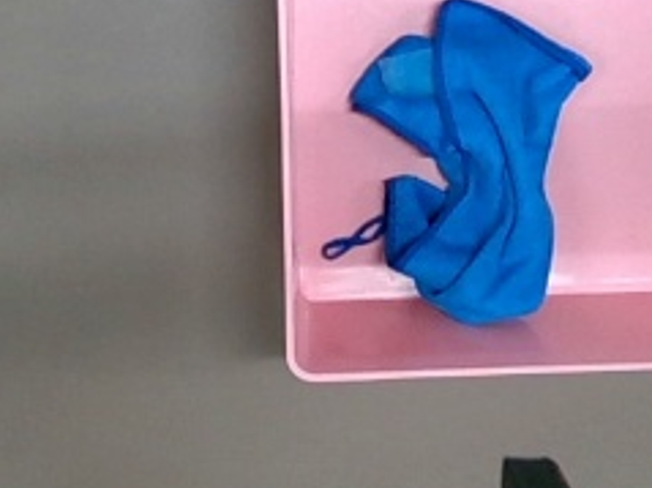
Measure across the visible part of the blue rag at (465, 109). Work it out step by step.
Real size: about 17.1 cm
Opposite edges: (427, 298), (486, 7)
Size in the image = sqrt((486 - 427)^2 + (298 - 7)^2) = 297 px
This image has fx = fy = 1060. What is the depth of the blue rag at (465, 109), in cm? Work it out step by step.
Distance from the camera = focal length * real size / size in the image = 1060 * 17.1 / 297 = 61.0 cm
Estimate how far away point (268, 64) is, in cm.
62.6
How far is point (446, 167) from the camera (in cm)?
61.7
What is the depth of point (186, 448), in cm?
65.5
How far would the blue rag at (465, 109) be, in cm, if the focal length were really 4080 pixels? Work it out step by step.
Distance from the camera = focal length * real size / size in the image = 4080 * 17.1 / 297 = 234.9 cm
